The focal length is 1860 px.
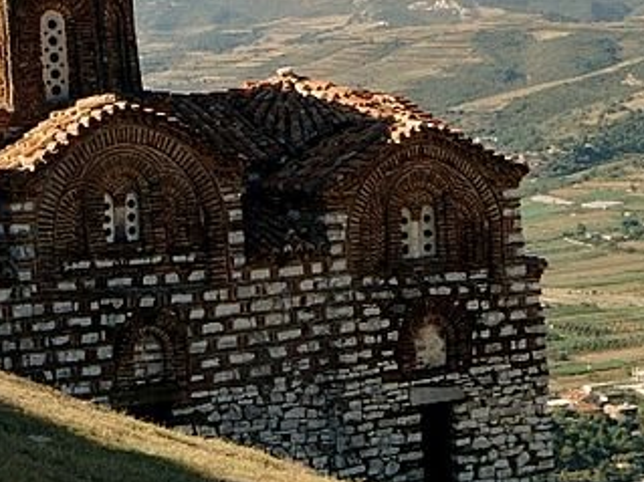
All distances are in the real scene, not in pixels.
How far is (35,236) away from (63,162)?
0.95 meters

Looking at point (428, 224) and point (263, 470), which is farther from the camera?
point (428, 224)

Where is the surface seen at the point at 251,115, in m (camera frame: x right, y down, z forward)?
(-0.99, -1.75, 26.08)

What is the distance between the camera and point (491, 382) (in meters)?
25.3

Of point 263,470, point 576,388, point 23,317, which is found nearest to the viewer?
point 263,470

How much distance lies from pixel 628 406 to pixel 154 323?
45.3 meters

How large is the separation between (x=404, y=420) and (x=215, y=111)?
504 centimetres

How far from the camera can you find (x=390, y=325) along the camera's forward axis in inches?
963

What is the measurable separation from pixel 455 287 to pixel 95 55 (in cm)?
568

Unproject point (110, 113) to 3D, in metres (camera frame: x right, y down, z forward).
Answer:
(-2.54, -1.52, 22.20)

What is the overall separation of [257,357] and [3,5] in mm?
5572

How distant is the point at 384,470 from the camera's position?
957 inches

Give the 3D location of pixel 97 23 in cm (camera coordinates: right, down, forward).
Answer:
(-295, -288, 2443)

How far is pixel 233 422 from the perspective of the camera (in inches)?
919

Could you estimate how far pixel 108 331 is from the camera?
22427mm

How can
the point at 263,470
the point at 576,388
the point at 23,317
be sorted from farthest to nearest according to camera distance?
1. the point at 576,388
2. the point at 23,317
3. the point at 263,470

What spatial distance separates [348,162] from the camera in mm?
23975

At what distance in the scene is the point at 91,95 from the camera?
945 inches

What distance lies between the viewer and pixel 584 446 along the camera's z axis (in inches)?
2030

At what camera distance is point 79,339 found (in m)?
22.2

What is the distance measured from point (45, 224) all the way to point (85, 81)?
3027 mm

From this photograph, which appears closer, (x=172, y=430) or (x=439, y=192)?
(x=172, y=430)

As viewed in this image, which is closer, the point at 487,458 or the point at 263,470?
the point at 263,470
